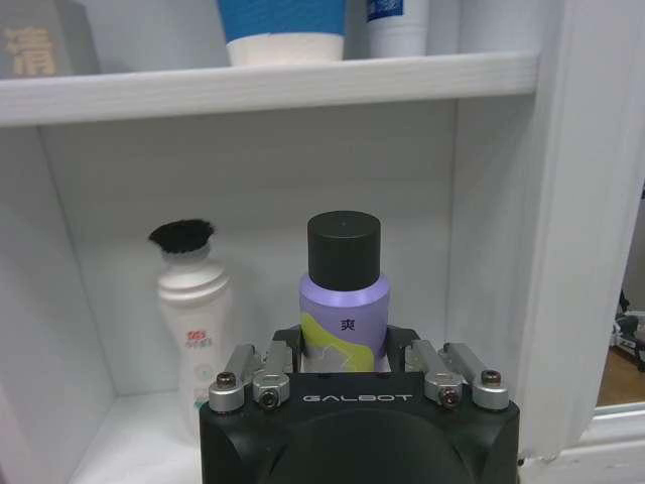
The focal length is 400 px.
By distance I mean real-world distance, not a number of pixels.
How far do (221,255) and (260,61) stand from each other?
14.6cm

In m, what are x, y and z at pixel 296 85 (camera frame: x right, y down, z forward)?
(-0.012, -0.068, 0.166)

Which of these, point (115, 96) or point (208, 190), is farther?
point (208, 190)

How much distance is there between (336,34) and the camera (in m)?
0.179

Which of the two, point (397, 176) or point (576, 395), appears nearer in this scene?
point (576, 395)

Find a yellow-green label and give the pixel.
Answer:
(317,333)

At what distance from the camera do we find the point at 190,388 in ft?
0.786

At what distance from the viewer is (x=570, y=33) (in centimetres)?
15.0

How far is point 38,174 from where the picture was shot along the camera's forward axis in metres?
0.233

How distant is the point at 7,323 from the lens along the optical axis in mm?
206

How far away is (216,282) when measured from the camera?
0.734 feet

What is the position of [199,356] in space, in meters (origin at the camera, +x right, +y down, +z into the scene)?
(-0.074, 0.064, 0.231)

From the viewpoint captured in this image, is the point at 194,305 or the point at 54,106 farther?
the point at 194,305

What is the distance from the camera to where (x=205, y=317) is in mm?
223

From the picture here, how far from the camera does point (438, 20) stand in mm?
226

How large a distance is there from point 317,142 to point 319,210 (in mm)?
46

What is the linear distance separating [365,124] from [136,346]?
0.763ft

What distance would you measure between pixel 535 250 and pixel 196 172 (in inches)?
8.12
